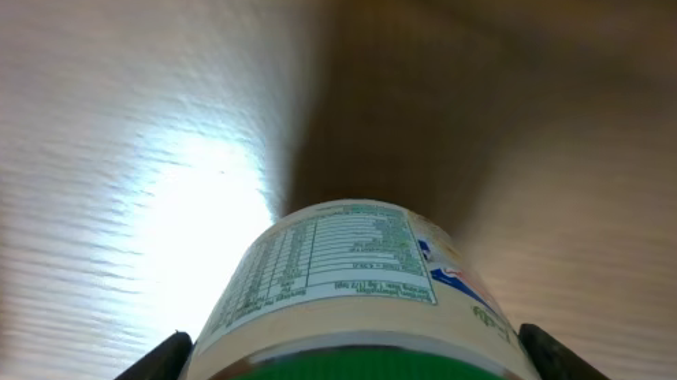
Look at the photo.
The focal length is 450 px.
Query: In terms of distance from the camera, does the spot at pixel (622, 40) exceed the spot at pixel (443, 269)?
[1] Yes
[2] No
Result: [1] Yes
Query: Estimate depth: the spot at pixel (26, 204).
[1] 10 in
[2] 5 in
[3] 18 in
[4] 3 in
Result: [2] 5 in
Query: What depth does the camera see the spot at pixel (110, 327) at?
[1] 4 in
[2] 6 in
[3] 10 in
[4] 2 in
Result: [2] 6 in
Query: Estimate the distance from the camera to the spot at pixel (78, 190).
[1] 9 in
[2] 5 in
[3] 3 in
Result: [2] 5 in
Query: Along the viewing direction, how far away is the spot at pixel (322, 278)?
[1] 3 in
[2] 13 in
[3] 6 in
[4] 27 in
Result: [1] 3 in
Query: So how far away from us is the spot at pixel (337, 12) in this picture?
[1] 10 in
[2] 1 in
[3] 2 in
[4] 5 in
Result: [4] 5 in
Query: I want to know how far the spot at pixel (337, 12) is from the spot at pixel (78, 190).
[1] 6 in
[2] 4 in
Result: [2] 4 in
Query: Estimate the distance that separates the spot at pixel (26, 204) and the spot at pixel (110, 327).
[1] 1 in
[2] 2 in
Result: [2] 2 in
